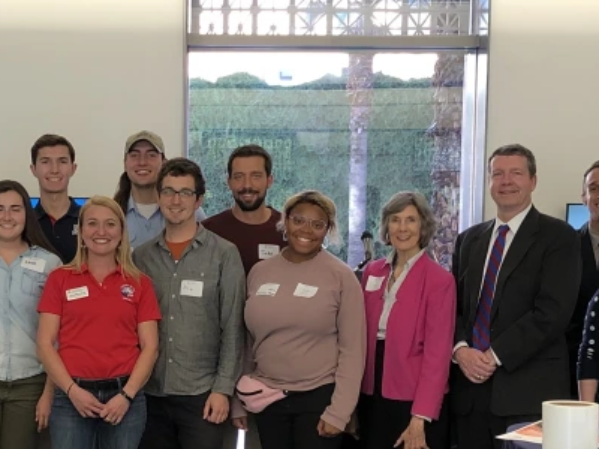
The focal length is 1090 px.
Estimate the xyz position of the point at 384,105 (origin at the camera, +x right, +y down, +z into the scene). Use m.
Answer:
(0.44, -0.63, 5.86)

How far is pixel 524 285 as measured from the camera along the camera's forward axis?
3.61 m

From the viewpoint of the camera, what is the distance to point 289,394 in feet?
11.6

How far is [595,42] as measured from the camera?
222 inches

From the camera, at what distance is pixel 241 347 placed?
3.66 m

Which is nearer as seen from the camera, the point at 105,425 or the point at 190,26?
the point at 105,425

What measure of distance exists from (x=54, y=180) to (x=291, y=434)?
127 cm

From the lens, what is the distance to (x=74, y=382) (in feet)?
11.2

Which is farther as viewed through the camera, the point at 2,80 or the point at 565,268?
the point at 2,80

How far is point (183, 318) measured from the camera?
3573mm

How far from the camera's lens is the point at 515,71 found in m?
5.59

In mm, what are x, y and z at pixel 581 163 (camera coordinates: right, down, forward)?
(1394, -297, 5618)

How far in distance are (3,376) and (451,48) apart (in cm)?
320

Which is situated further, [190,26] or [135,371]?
[190,26]

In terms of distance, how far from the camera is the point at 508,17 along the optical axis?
5574 millimetres

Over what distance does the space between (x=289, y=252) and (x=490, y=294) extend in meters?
0.67

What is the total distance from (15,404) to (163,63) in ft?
7.67

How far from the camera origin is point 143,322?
3483mm

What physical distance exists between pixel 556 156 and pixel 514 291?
213 cm

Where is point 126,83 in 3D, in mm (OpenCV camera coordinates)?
(-865, -705, 5408)

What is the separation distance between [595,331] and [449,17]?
2.75 metres
